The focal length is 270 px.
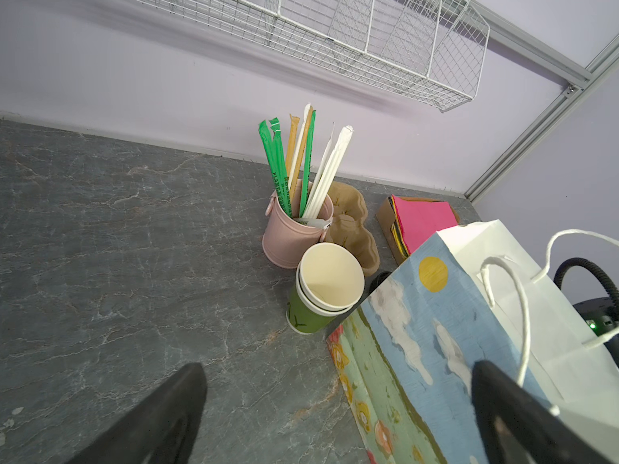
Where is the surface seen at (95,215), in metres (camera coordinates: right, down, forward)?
(-0.315, -0.024, 0.432)

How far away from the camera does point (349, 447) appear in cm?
35.3

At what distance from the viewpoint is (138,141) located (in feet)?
1.815

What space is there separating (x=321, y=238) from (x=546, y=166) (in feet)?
2.324

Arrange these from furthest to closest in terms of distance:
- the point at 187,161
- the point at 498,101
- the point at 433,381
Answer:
the point at 498,101
the point at 187,161
the point at 433,381

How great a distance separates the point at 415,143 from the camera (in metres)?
0.694

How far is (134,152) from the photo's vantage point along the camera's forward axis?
0.523m

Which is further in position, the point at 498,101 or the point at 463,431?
the point at 498,101

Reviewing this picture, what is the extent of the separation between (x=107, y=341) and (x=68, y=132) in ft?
1.203

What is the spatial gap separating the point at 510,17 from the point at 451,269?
56.3 cm

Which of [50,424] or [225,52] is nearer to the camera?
[50,424]

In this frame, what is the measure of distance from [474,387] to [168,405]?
9.7 cm

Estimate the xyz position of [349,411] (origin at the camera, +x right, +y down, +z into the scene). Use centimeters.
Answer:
(5.8, 23.4, 37.8)

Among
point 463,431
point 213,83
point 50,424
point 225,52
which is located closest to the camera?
point 463,431

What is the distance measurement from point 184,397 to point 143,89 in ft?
1.847

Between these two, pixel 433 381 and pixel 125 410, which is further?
pixel 125 410

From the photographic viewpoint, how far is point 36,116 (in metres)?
0.511

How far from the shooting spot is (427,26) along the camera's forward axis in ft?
1.563

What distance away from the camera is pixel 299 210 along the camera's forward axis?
18.41 inches

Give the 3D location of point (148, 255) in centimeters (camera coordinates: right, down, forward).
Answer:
(-23.4, 3.1, 42.1)

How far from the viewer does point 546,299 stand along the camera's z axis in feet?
0.793

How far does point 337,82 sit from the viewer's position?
1.792ft

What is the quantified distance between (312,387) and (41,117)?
62.6 cm
